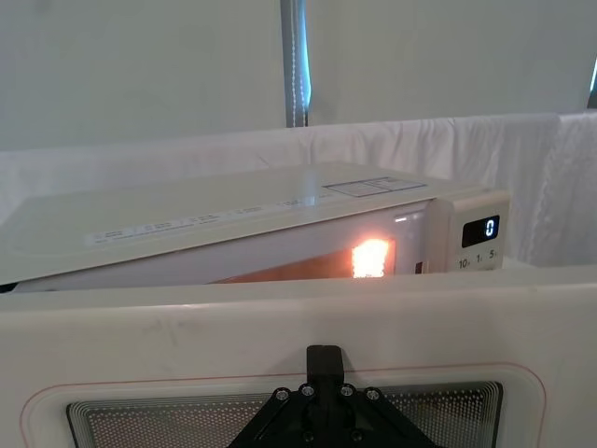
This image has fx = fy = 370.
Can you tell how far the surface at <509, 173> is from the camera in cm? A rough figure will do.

Roughly 91 centimetres

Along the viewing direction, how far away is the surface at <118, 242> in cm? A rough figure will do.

Roughly 25 centimetres

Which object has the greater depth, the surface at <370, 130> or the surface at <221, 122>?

The surface at <221, 122>

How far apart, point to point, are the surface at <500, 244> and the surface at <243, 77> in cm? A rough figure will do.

Roughly 66 centimetres

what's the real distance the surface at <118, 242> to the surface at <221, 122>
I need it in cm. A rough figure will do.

Roughly 63 centimetres

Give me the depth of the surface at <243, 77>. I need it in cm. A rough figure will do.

Roughly 83 centimetres

